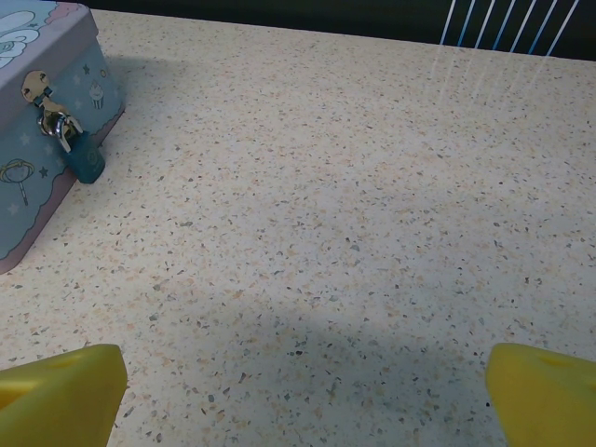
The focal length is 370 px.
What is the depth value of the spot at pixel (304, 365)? 6.6 inches.
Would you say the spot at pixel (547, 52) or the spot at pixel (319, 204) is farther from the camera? The spot at pixel (547, 52).
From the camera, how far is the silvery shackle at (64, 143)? 8.5 inches.
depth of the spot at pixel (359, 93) 12.4 inches.
